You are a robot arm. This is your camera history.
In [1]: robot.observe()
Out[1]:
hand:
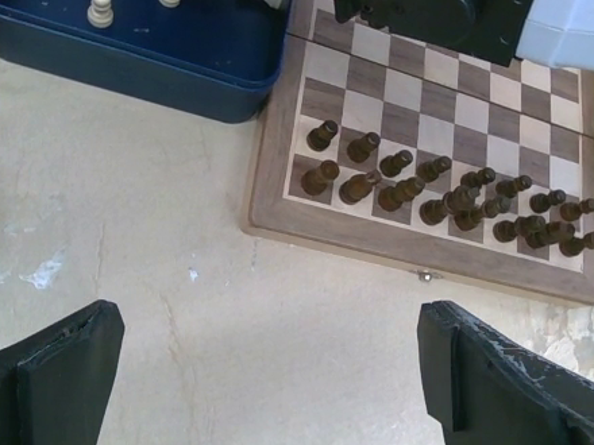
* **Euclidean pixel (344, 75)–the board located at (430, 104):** 7.1 cm
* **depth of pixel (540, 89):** 48.4 cm
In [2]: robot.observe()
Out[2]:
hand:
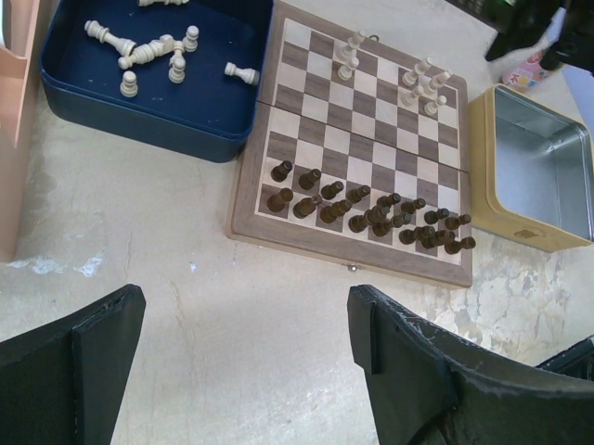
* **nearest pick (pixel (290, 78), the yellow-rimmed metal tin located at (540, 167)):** pixel (290, 78)
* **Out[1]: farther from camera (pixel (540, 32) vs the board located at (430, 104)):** the board located at (430, 104)
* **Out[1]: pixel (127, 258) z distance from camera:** 36.4 cm
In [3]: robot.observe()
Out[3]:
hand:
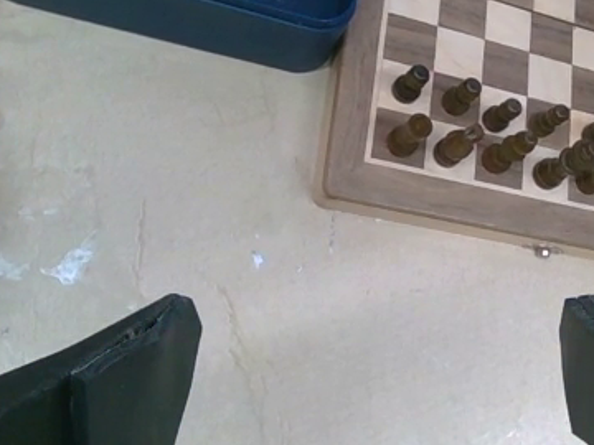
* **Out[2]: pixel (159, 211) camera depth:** 36.8 cm
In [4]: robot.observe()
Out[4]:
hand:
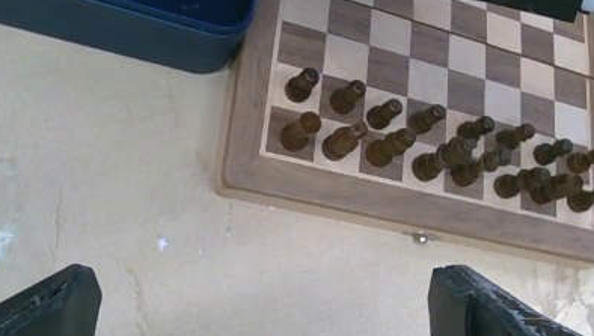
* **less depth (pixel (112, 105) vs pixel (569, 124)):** pixel (112, 105)
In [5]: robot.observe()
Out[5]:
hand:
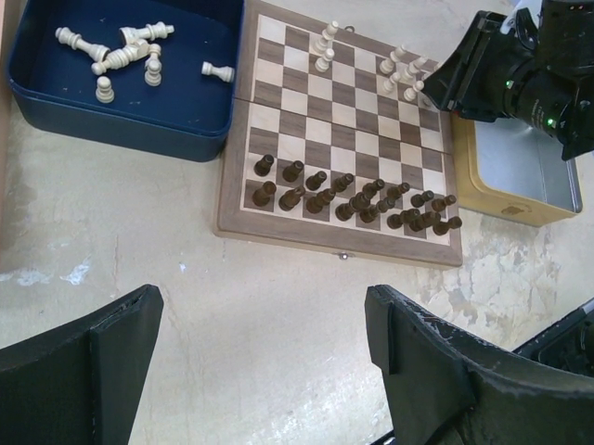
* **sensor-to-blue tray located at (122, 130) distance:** 35.2 cm
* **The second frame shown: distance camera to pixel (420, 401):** 8.9 cm
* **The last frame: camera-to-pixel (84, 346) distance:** 8.9 cm
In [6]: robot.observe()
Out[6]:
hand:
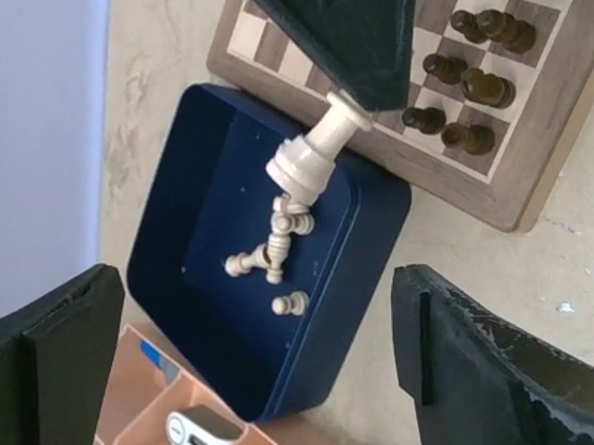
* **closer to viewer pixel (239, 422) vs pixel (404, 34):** pixel (404, 34)
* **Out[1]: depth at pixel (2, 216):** 34.5 cm
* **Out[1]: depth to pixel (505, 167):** 45.0 cm
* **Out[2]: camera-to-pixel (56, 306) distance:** 31.3 cm
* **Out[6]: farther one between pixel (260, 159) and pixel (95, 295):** pixel (260, 159)
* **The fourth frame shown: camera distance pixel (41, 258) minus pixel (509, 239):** -8.2 cm
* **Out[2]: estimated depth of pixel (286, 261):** 40.8 cm
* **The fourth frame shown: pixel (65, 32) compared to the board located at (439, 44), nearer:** pixel (65, 32)
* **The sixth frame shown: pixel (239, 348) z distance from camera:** 49.7 cm
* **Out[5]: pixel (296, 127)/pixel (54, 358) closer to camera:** pixel (54, 358)
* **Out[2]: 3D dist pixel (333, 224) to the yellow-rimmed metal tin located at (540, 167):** 39.0 cm
